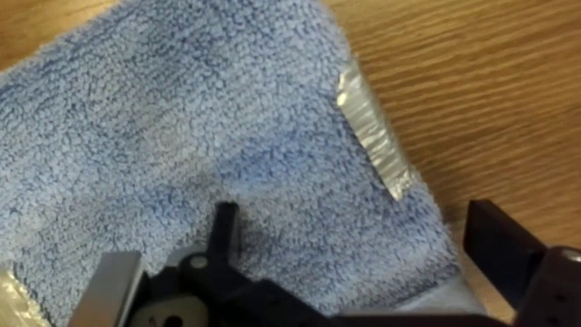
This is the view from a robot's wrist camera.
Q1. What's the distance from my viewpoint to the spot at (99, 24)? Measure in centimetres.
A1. 15.4 centimetres.

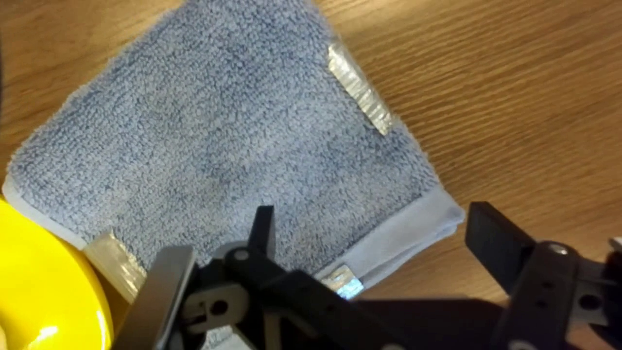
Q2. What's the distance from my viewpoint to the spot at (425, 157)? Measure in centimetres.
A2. 19.5 centimetres.

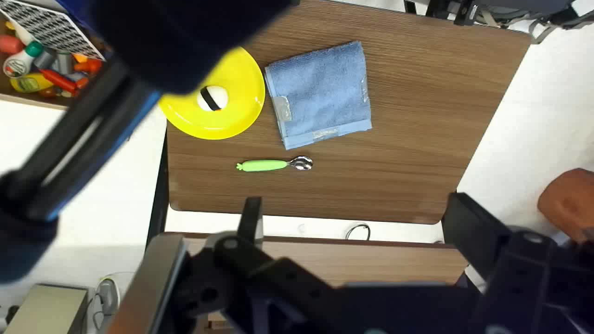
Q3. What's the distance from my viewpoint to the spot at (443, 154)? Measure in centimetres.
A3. 71.7 centimetres.

